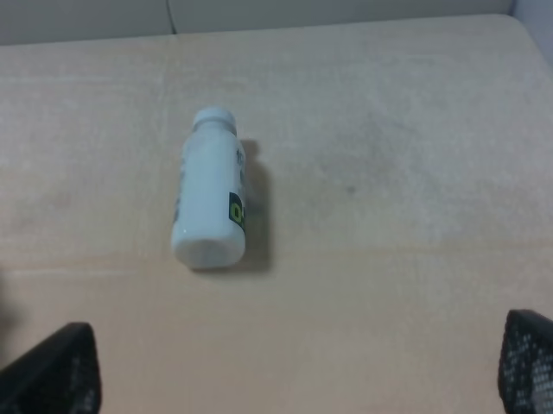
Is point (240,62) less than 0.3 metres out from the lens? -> No
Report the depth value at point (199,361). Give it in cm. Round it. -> 37 centimetres
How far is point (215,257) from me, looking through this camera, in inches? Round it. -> 16 inches
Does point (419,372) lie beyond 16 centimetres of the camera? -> Yes
